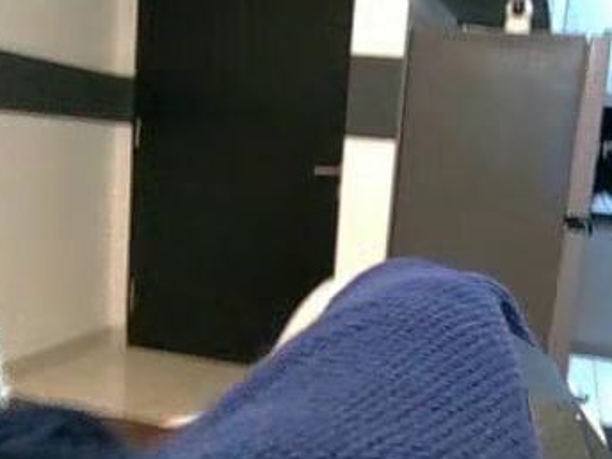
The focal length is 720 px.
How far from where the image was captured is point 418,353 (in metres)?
0.069

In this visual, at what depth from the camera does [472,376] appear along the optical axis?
67 mm

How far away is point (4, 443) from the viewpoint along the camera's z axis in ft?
1.253

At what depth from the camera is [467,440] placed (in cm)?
6.3

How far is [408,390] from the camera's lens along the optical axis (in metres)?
0.065

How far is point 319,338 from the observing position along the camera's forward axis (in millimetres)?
75

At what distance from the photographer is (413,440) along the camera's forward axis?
6.4 centimetres

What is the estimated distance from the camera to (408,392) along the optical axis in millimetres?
65
